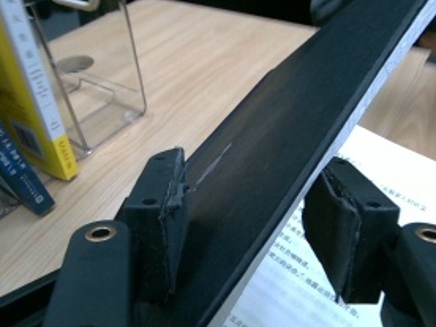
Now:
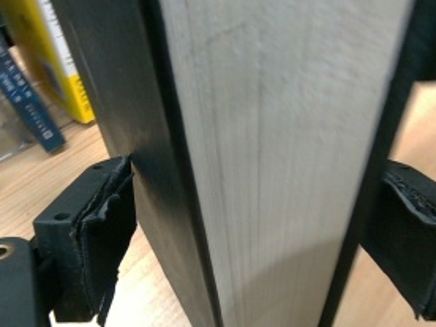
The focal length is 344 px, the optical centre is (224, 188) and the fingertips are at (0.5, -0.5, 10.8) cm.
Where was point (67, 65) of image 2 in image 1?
[51, 130]
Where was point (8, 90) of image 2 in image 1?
[5, 165]
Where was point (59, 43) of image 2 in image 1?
[45, 111]
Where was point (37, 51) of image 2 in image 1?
[12, 117]
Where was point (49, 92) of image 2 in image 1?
[29, 155]
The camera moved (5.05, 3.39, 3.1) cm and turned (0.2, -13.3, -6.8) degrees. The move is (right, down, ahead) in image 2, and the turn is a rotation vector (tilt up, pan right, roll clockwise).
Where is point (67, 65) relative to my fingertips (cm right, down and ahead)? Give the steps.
Same point in image 1: (51, 130)
Lens distortion: small
Corrected for the turn = (51, 130) rotated by (-0.2, 13.3, 6.8) degrees = (149, 122)
Shift in x = 149 − 67 = 82 px
Pixels from centre = 149 − 224 = -75 px
Depth = (focal length × move right − pixels from centre × move ahead) ÷ shift = (344 × 5.05 − (-75) × 3.1) ÷ 82 = (1737.2 − (-232.5)) ÷ 82 = 1969.7 ÷ 82 = 24.0 cm
Right of the camera = (x − centre x) × depth ÷ focal length = (67 − 224) × 24.0 ÷ 344 = -11.0 cm
Down from the camera = (y − centre y) × depth ÷ focal length = (65 − 188) × 24.0 ÷ 344 = -8.6 cm
Offset = (right, down, depth) − fingertips = (-11.0, -8.6, 24.0) − (0.5, -0.5, 10.8) = (-11.5, -8.1, 13.2) cm
Between the fingers? no
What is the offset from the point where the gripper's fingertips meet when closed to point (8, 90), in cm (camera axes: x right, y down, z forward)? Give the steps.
Same point in image 1: (5, 165)
Lens distortion: small
Corrected for the turn = (5, 165) rotated by (-0.2, 13.3, 6.8) degrees = (108, 150)
Shift in x = 108 − 8 = 100 px
Pixels from centre = 108 − 224 = -116 px
Depth = (focal length × move right − pixels from centre × move ahead) ÷ shift = (344 × 5.05 − (-116) × 3.1) ÷ 100 = (1737.2 − (-359.6)) ÷ 100 = 2096.8 ÷ 100 = 21.0 cm
Right of the camera = (x − centre x) × depth ÷ focal length = (8 − 224) × 21.0 ÷ 344 = -13.2 cm
Down from the camera = (y − centre y) × depth ÷ focal length = (90 − 188) × 21.0 ÷ 344 = -6.0 cm
Offset = (right, down, depth) − fingertips = (-13.2, -6.0, 21.0) − (0.5, -0.5, 10.8) = (-13.7, -5.5, 10.2) cm
Between the fingers? no
